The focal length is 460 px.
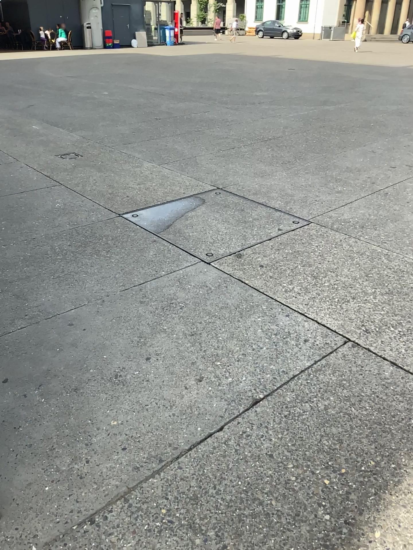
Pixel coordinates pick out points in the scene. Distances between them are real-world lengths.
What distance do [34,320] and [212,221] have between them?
72.8 inches

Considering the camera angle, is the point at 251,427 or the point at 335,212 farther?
the point at 335,212

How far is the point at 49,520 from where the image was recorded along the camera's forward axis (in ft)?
5.12

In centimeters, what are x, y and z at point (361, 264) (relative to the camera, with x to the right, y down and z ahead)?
(113, -3, 332)

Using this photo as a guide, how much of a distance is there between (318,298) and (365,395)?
2.84 ft

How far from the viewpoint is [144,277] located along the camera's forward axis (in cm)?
308

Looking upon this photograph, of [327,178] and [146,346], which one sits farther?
[327,178]

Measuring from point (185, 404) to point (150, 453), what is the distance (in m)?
0.30

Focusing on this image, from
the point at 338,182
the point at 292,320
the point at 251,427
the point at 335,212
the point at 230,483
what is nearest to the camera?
the point at 230,483

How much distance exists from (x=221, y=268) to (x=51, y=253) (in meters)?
1.25

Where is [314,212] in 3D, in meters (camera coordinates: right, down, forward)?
(0.99, -0.51, 4.18)

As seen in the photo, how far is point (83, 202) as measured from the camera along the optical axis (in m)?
4.31

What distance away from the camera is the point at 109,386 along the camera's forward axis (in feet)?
7.02

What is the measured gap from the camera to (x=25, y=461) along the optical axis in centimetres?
176

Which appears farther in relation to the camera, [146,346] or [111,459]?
[146,346]

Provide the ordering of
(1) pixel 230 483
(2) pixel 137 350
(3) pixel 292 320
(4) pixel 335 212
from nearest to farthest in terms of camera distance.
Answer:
(1) pixel 230 483 < (2) pixel 137 350 < (3) pixel 292 320 < (4) pixel 335 212

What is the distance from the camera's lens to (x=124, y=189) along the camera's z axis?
4.62m

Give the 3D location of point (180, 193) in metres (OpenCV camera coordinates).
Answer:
(-0.25, -0.75, 4.54)

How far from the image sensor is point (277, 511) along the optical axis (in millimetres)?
1600

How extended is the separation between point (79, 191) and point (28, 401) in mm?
2904

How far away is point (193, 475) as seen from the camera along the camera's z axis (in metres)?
1.72

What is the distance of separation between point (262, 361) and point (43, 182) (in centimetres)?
342

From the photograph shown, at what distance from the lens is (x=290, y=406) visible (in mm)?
2049
